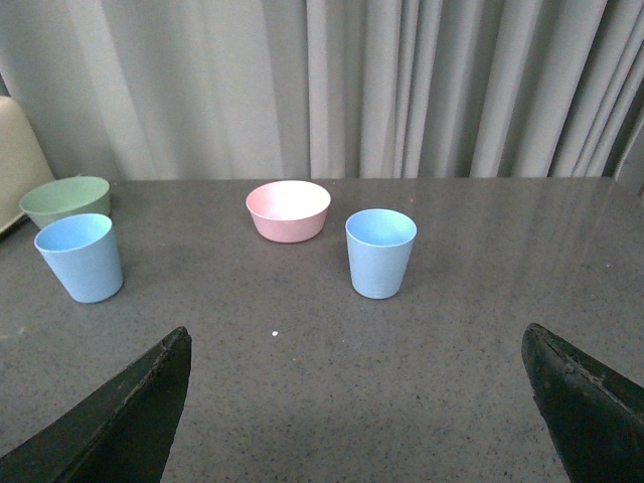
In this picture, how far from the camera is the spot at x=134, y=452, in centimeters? roughly 7.4 cm
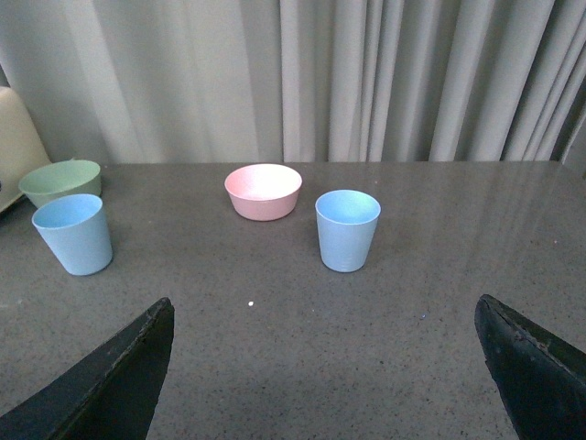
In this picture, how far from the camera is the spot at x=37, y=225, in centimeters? roughly 40.9 cm
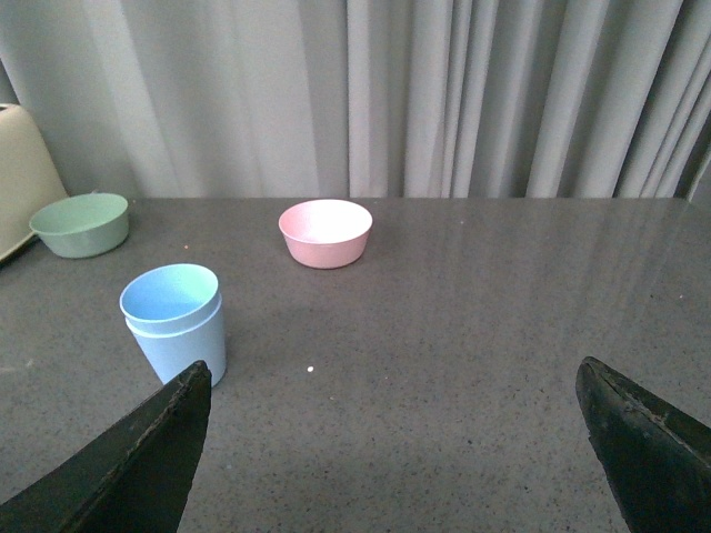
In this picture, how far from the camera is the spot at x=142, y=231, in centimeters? roughly 64.9 cm
